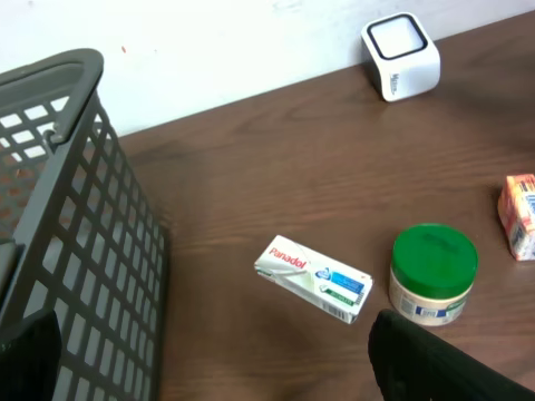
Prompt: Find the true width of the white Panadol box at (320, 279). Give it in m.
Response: 0.052 m

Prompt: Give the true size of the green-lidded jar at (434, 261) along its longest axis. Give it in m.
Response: 0.093 m

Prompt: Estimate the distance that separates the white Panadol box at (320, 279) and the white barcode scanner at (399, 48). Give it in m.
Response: 0.398 m

